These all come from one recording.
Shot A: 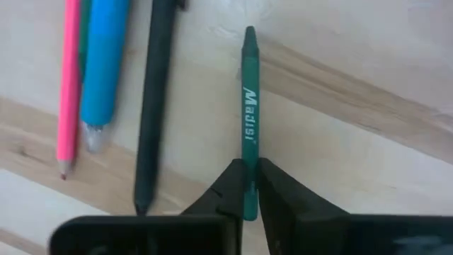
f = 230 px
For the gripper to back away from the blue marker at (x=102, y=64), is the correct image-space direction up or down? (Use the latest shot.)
Down.
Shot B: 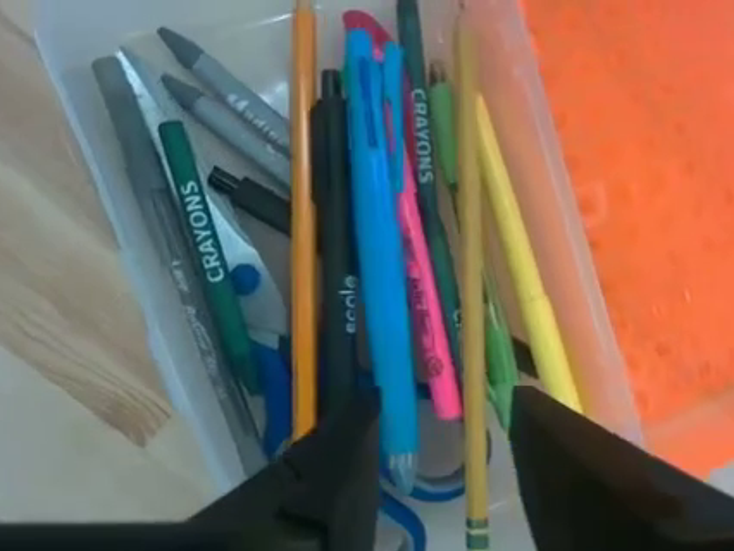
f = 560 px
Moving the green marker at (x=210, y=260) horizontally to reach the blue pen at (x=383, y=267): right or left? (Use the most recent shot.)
Right.
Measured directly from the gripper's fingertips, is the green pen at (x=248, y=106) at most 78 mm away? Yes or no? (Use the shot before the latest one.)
Yes.
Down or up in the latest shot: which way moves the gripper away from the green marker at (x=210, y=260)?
Down.
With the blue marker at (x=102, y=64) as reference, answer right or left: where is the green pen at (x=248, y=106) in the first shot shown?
Right.
